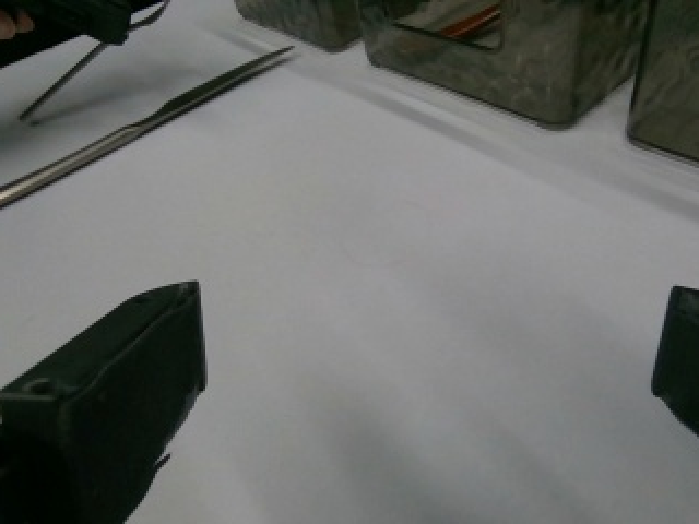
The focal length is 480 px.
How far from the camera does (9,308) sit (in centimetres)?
22.7

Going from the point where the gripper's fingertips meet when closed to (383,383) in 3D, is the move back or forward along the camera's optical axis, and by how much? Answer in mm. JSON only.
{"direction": "forward", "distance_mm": 41}

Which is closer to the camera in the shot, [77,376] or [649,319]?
[77,376]

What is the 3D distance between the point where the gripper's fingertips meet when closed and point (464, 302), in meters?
0.059

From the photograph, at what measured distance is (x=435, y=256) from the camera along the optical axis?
0.183 meters

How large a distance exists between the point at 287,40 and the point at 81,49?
234 mm

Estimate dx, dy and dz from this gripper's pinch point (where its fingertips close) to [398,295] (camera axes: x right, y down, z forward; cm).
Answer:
(0.2, 0.6, 6.3)

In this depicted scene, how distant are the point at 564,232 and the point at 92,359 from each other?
0.529 ft

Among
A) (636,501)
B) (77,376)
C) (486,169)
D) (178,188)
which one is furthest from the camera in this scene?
(178,188)

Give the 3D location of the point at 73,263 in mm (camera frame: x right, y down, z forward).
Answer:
(-134, 1, 239)

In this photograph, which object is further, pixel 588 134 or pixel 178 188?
pixel 178 188

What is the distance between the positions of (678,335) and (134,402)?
0.292 ft

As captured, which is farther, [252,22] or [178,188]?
[252,22]

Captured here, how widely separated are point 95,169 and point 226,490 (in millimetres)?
234

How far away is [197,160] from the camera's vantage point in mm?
277

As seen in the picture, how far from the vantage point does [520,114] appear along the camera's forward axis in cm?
22.8

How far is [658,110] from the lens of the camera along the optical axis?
183 millimetres

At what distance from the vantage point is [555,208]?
0.184m

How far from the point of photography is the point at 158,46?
423 mm

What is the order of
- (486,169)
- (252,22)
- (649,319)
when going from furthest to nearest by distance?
(252,22) > (486,169) > (649,319)

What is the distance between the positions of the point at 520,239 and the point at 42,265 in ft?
0.748

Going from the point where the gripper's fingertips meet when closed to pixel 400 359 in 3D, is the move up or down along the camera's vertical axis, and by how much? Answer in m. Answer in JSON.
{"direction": "down", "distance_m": 0.026}

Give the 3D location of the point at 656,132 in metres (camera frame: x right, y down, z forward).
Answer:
(0.128, -0.054, 0.189)

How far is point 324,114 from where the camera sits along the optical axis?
0.909ft

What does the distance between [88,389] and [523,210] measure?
0.552 feet

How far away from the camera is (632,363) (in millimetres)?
135

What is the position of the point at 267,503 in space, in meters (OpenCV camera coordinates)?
(-0.023, 0.069, 0.137)
